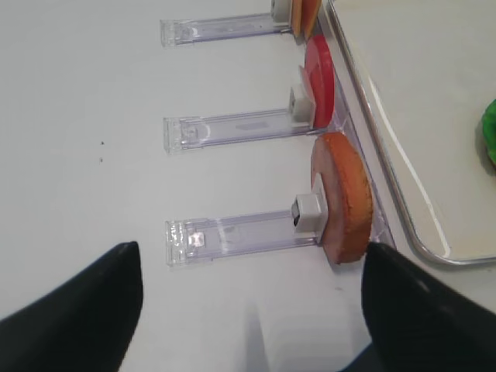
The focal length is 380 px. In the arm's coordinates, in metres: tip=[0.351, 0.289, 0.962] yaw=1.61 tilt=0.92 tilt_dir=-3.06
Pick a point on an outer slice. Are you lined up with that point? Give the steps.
Outer slice: pixel (336, 160)
Spot straight below the gripper: (265, 339)
Gap right in the image ~ 0.052 m
Gap up in the image ~ 0.095 m
Image right, in the arm's axes = (cos(yaw), sin(yaw)) = (cos(1.61), sin(1.61)) = (-0.039, 0.999)
Image up, in the arm's axes = (-sin(yaw), cos(yaw)) = (-0.999, -0.039)
Move = gap right * image right + gap up * image up = 0.052 * (-0.039, 0.999) + 0.095 * (-0.999, -0.039) = (-0.097, 0.048) m
New position = tip + move = (0.351, 0.289) + (-0.097, 0.048) = (0.254, 0.337) m
Length of the move = sqrt((-0.097)**2 + 0.048**2) = 0.108 m
Lined up (within 0.02 m)? 0.108 >= 0.02, so no
